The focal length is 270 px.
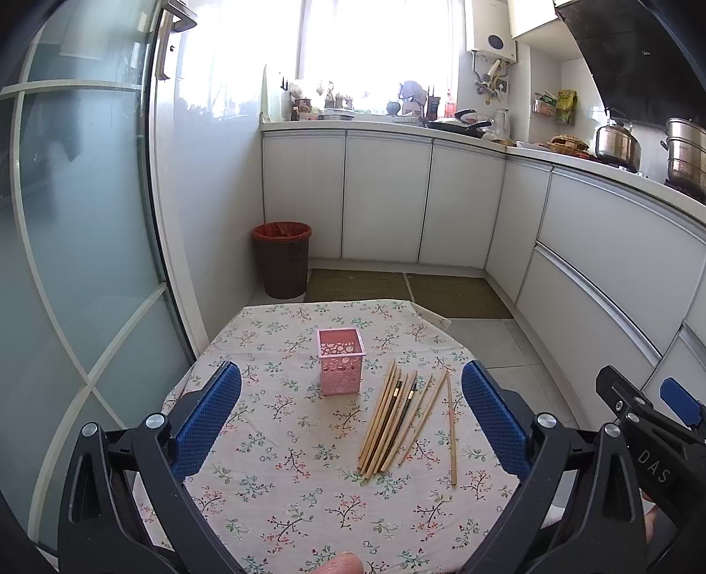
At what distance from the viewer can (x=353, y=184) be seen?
1.203m

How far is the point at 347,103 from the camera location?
148.9 centimetres

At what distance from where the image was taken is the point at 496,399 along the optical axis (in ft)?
0.268

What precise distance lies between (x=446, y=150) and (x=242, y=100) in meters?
0.919

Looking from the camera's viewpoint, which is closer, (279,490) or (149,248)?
(279,490)

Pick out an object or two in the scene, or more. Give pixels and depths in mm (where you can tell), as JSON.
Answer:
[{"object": "glass door", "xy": [80, 243]}, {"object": "pink perforated holder", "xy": [341, 368], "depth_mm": 436}, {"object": "floral cloth", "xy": [283, 464], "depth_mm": 340}, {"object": "red liner", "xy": [282, 231]}]

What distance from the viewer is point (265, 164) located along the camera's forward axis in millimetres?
1154

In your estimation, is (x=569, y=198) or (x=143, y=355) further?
(x=569, y=198)

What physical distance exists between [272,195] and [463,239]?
99.5cm

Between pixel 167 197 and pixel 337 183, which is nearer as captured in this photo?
pixel 167 197

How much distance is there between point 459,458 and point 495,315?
96.1cm

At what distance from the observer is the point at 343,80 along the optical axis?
1.431 meters

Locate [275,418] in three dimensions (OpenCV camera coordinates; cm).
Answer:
(-13.2, 22.1, 41.3)

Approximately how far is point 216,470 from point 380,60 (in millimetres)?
2140

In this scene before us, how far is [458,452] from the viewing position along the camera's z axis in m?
0.362

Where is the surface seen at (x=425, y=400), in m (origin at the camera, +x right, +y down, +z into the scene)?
(0.133, 0.207, 0.463)

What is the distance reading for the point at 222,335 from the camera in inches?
23.08

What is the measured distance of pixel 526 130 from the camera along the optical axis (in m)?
1.200
